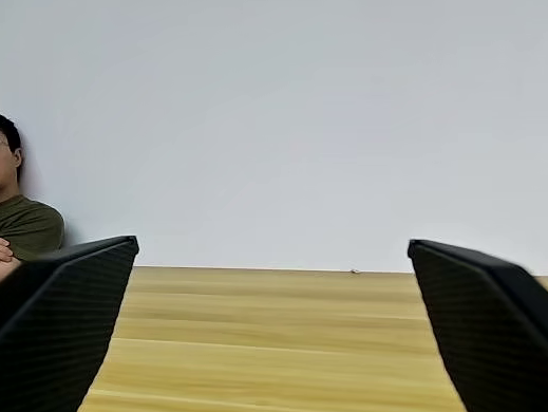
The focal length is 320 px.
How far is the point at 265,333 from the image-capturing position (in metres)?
0.512

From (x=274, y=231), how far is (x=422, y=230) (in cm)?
34.0

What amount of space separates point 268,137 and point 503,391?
708 millimetres

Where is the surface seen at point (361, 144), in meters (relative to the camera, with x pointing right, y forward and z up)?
(0.193, 0.718, 0.136)

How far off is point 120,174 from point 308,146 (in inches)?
18.73

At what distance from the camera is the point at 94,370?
72 millimetres

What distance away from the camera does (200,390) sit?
381mm

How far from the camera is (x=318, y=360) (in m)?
0.444

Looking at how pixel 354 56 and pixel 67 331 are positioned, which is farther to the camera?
pixel 354 56

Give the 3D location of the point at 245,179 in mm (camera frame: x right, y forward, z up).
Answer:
(-69, 761, 64)

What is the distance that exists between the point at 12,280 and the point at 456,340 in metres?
0.093

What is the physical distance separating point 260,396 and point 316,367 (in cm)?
9.3

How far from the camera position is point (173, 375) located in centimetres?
40.7

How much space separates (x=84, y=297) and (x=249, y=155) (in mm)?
694

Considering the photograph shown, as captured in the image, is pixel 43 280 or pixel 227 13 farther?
pixel 227 13

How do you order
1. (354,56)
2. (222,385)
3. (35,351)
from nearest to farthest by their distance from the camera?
(35,351), (222,385), (354,56)

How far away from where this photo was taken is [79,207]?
83.0 centimetres

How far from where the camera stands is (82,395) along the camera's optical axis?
0.222 feet

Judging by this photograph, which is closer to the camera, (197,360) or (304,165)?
(197,360)

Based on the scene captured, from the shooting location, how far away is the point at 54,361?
5.9 cm

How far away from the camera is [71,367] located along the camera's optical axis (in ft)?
0.209

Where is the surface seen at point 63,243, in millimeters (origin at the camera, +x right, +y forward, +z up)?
(-577, 853, -103)

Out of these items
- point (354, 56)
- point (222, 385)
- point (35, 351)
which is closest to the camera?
point (35, 351)
